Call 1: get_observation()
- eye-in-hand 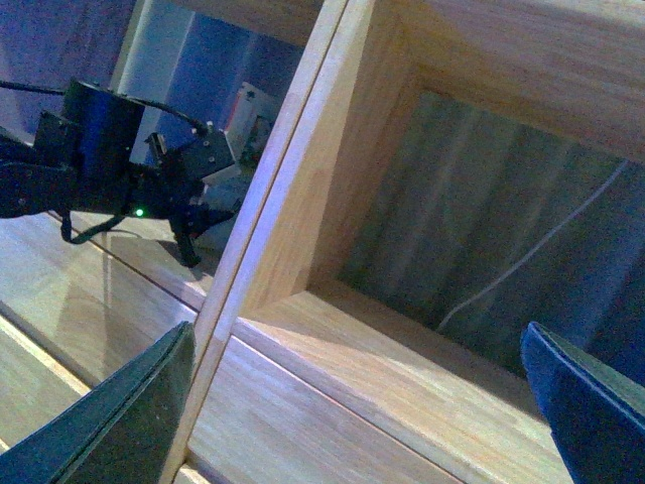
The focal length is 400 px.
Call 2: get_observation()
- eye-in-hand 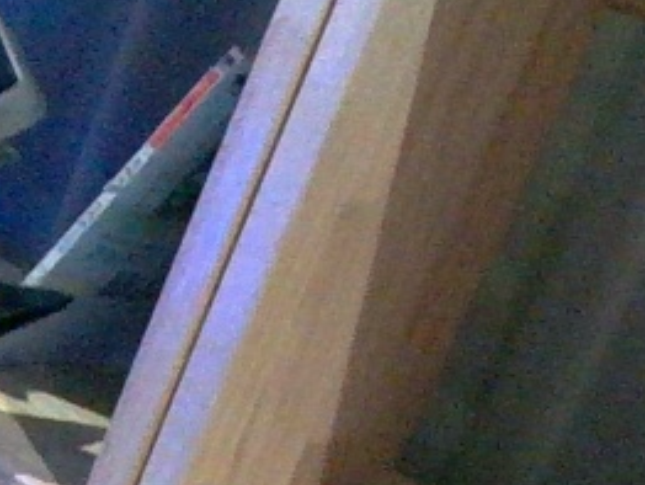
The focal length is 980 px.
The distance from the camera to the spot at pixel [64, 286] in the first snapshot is 47.8 cm.
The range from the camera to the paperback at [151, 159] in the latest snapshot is 45.6 cm.
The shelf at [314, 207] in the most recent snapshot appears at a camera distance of 37.9 cm.
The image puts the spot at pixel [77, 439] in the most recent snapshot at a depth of 47.0 cm.
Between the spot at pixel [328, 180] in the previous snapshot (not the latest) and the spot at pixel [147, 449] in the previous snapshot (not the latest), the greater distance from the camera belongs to the spot at pixel [328, 180] in the previous snapshot (not the latest).
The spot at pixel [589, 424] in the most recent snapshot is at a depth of 69.6 cm.
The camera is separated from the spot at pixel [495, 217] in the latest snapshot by 59.6 cm.
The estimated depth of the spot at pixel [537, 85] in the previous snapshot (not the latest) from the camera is 40.7 cm.
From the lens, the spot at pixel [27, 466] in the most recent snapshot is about 42.3 cm away.
